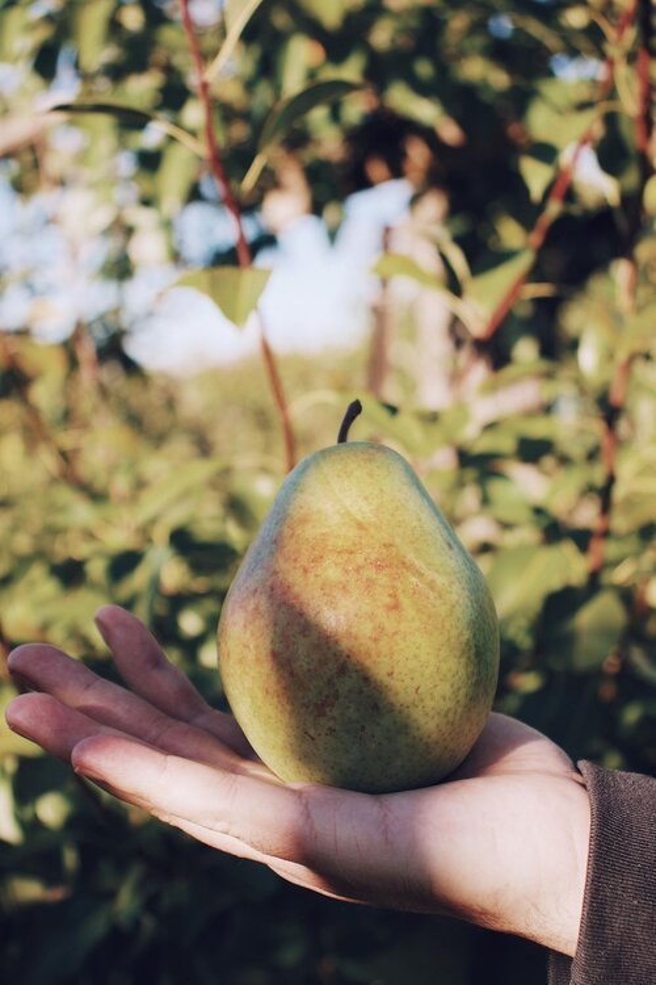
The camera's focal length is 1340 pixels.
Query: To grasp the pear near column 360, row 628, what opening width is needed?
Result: 0.082 m
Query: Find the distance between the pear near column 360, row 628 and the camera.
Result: 0.384 m
